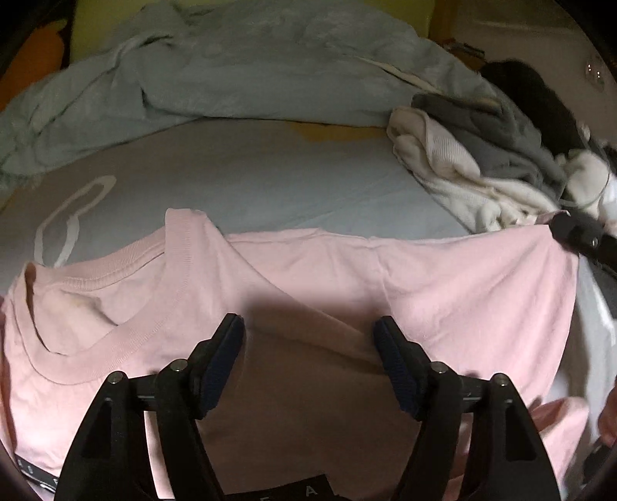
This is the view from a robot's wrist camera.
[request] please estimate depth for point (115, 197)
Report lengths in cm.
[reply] roughly 16.3 centimetres
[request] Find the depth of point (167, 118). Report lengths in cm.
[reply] roughly 23.9 centimetres
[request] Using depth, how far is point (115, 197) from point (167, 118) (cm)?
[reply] roughly 15.1 centimetres
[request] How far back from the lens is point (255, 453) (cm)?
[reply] roughly 7.2 centimetres
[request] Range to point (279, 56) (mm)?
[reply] roughly 237 millimetres
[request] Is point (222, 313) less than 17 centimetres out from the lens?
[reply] yep
